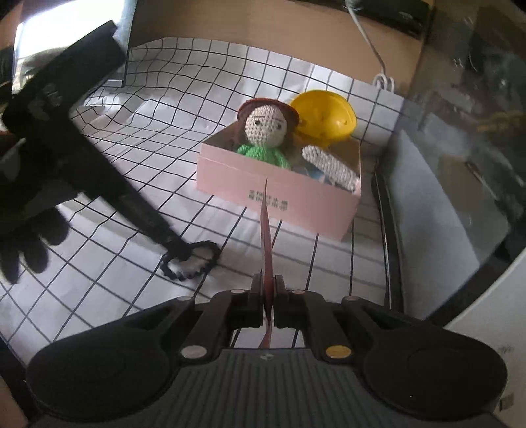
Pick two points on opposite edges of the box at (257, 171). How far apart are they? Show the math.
Real size ≈ 19.0 cm
Opposite edges: (200, 150), (356, 209)
Size in pixels = sqrt((356 - 200)^2 + (209 - 150)^2) = 167 px
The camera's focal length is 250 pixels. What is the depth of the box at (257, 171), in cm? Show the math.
Depth = focal length * real size / size in pixels = 250 * 19.0 / 167 = 28.4 cm
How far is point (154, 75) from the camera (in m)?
0.446
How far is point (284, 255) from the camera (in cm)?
25.5
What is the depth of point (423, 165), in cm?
24.0
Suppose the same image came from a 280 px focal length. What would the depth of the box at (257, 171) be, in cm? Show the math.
Depth = focal length * real size / size in pixels = 280 * 19.0 / 167 = 31.9 cm
